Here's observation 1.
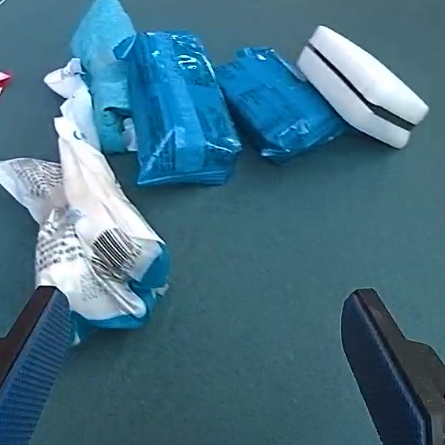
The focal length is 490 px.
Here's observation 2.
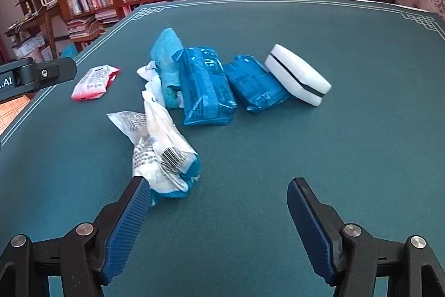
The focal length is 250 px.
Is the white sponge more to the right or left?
right
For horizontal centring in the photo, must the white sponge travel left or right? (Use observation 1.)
left
